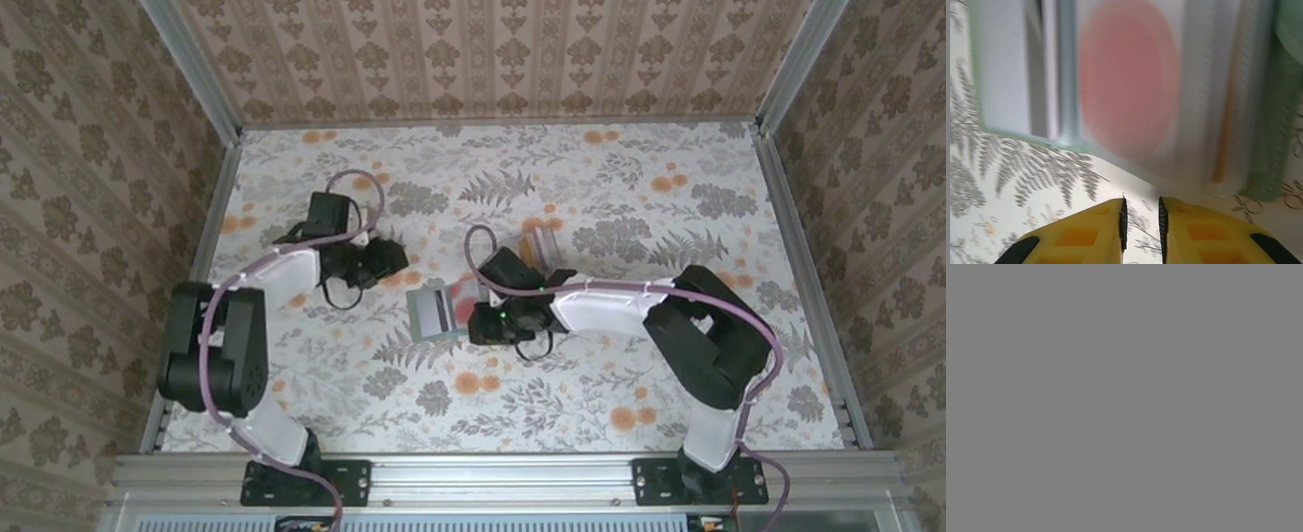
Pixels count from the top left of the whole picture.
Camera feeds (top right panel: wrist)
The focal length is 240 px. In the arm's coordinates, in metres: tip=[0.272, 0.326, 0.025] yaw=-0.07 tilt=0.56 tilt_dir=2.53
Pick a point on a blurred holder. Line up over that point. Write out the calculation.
Blurred holder: pixel (1012, 58)
Going straight down, the gripper lands at: (1154, 196)
Gap right in the picture ≈ -0.073 m
Gap up in the picture ≈ 0.062 m
Picture right, in the arm's axes = (cos(yaw), sin(yaw)) = (cos(-0.07), sin(-0.07)) = (0.998, -0.070)
Picture up, in the arm's axes = (-sin(yaw), cos(yaw)) = (0.070, 0.998)
Move = gap right * picture right + gap up * picture up = -0.073 * (0.998, -0.070) + 0.062 * (0.070, 0.998) = (-0.069, 0.067) m
Target = tip + move = (0.272, 0.326) + (-0.069, 0.067) = (0.203, 0.393) m
Length of the move = sqrt((-0.069)^2 + 0.067^2) = 0.096 m
Lined up before moving (within 0.02 m)? 0.096 >= 0.02, so no
